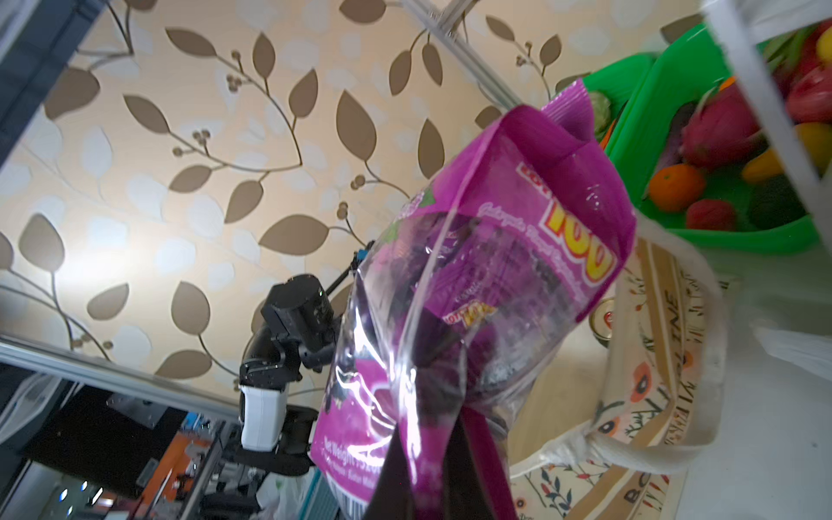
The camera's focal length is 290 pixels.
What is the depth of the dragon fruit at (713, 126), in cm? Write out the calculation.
Real size ≈ 8.8 cm
Edge pixels: (701, 103), (732, 162)
Apparent size = √((732 − 701)² + (162 − 103)²) = 67 px
Distance from the camera = focal length × real size / apparent size = 290 × 8.8 / 67 = 38.1 cm
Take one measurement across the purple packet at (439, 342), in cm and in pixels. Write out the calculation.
Real size ≈ 14.4 cm
Edge pixels: (336, 494), (592, 117)
Apparent size = √((592 − 336)² + (494 − 117)²) = 456 px
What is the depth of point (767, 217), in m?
0.335
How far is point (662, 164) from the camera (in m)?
0.495
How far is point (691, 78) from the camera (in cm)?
51.1
